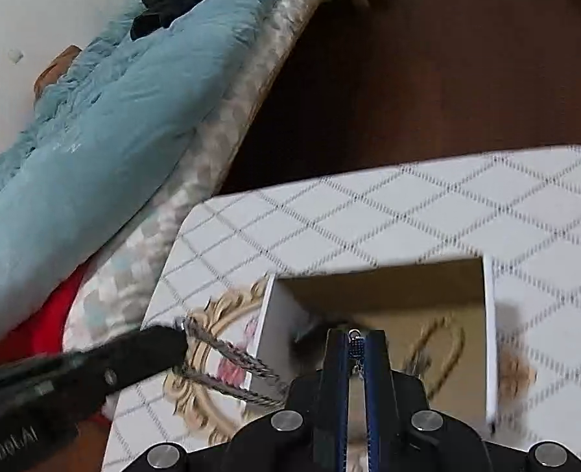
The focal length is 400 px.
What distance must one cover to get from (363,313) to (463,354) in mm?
99

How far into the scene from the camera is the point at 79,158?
1.815 feet

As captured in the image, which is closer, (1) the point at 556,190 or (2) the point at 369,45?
(1) the point at 556,190

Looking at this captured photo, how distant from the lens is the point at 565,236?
0.296 meters

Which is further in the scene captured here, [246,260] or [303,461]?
[246,260]

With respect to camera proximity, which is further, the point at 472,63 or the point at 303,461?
the point at 472,63

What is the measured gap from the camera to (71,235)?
52.5 cm

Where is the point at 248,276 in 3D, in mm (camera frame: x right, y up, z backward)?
(-48, -46, -452)

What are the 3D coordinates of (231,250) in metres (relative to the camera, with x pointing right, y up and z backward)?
(-0.074, -0.018, -0.491)

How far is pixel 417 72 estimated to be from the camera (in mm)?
1313

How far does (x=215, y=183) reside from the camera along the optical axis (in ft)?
2.265

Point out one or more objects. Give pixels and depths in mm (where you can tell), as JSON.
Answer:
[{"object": "blue quilt", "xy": [119, 135], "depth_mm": 579}, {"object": "box", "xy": [491, 338], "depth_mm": 218}, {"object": "thin silver chain", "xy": [353, 335]}]

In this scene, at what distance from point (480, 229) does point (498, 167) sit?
8.3 cm

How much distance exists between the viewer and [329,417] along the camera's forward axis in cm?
7.8

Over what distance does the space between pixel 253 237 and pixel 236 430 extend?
0.752ft

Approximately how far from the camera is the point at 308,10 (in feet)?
3.738

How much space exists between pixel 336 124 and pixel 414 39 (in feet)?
1.922

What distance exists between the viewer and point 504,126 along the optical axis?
980 millimetres
